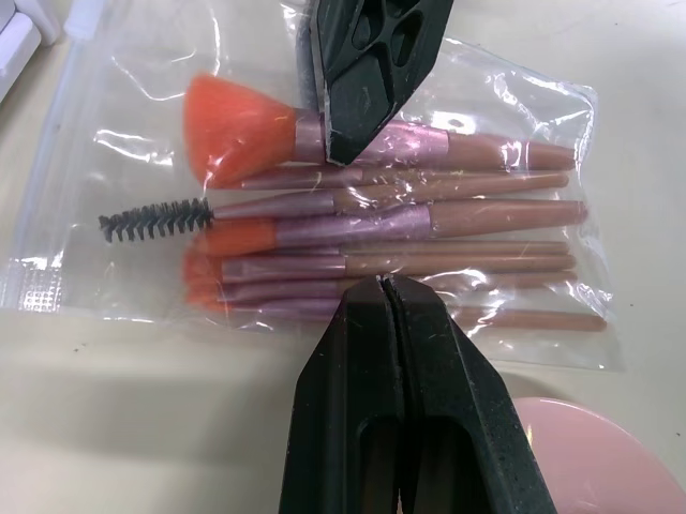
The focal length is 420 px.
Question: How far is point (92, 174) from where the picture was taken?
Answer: 11.3 cm

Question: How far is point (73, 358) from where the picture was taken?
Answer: 10.0 cm

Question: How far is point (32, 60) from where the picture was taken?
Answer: 13.3 cm

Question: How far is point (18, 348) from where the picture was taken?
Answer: 10.0 cm

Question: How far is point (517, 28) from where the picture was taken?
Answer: 17.1 cm

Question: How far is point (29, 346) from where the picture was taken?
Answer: 10.1 cm

